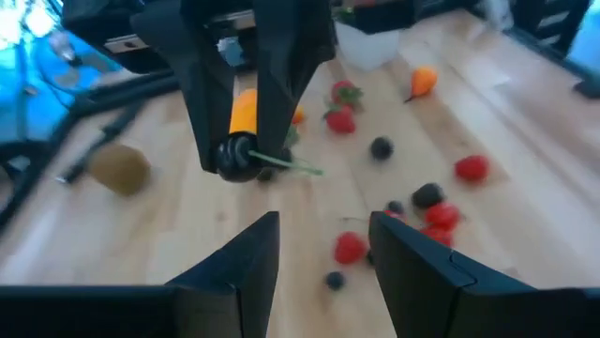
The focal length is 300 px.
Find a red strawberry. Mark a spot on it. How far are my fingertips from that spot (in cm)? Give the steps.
Where the fingertips would meet: pixel (330, 225), depth ≈ 11.0 cm
Red strawberry: pixel (338, 117), depth ≈ 35.3 cm
Ahead = object depth - fingertip depth = 35.3 - 11.0 = 24.3 cm
Right of the fingertips ≈ 3.3 cm
Down from the fingertips ≈ -8.2 cm
Straight-line distance = sqrt(ahead^2 + right^2 + down^2) = sqrt(24.3^2 + 3.3^2 + (-8.2)^2) = 25.9 cm
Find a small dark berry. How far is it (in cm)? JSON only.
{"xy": [334, 280], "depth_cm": 23.4}
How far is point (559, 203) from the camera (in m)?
0.244
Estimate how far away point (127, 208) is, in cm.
36.4
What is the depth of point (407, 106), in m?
0.374
